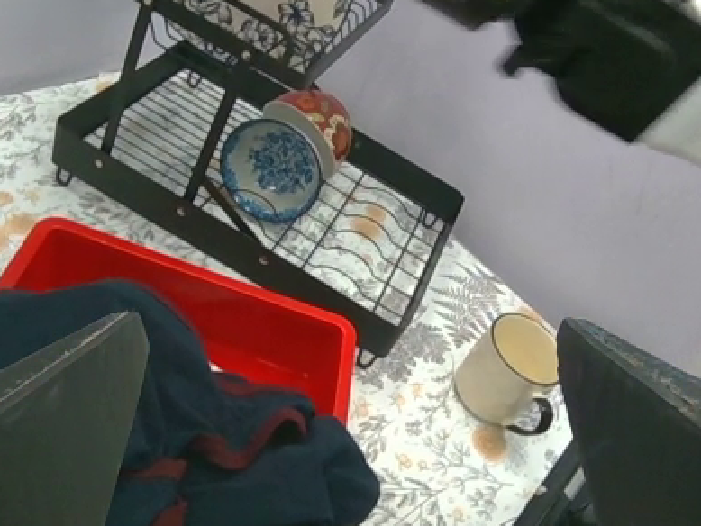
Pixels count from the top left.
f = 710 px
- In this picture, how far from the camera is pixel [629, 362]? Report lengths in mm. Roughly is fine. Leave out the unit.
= 113
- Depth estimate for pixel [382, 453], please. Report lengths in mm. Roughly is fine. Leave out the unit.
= 670
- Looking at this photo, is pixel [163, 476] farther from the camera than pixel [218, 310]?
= No.
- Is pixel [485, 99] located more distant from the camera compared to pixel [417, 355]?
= Yes.
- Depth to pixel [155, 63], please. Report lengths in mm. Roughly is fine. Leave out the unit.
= 841
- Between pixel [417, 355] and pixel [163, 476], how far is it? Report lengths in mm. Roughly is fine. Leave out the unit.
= 378
